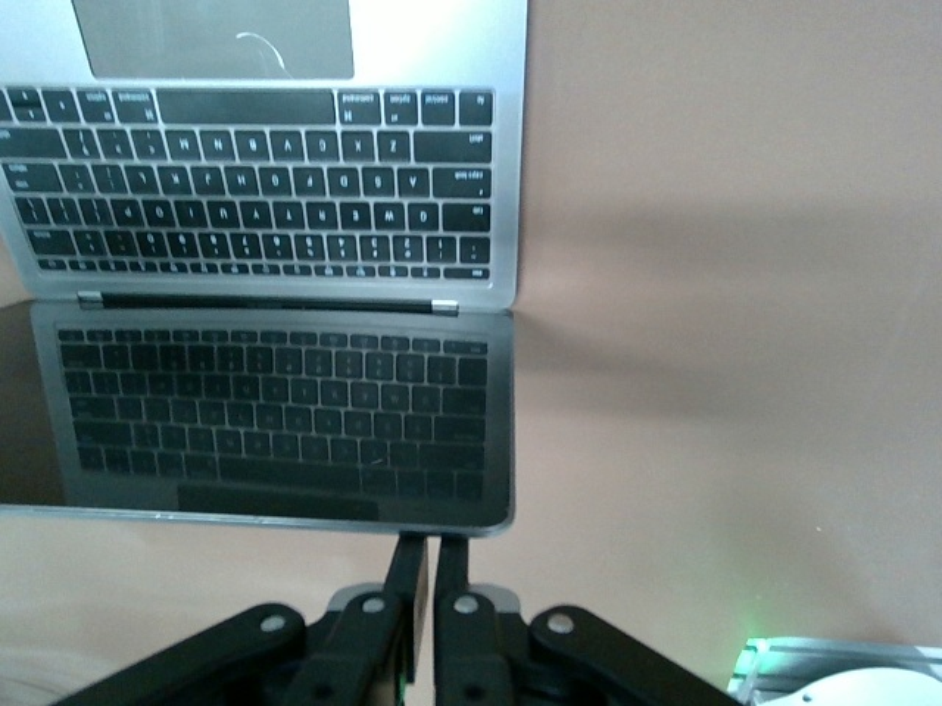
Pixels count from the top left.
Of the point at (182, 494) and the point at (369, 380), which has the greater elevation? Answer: The one that's higher is the point at (182, 494).
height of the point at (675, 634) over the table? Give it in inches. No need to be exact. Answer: Relative to the table, the height of the point at (675, 634) is 0 in.
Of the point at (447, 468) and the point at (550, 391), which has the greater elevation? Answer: Of the point at (447, 468) and the point at (550, 391), the point at (447, 468) is higher.
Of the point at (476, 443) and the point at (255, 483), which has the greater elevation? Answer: The one that's higher is the point at (255, 483).
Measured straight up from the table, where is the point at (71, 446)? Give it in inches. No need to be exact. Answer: The point at (71, 446) is 7 in above the table.
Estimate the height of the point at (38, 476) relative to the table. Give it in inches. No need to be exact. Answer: The point at (38, 476) is 7 in above the table.
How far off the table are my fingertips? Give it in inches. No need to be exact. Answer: To bring its tips level with the table, the hand must descend 8 in.
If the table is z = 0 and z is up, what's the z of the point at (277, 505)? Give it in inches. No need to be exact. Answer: The point at (277, 505) is 8 in above the table.
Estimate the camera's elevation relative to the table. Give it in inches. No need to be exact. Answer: The camera is 13 in above the table.
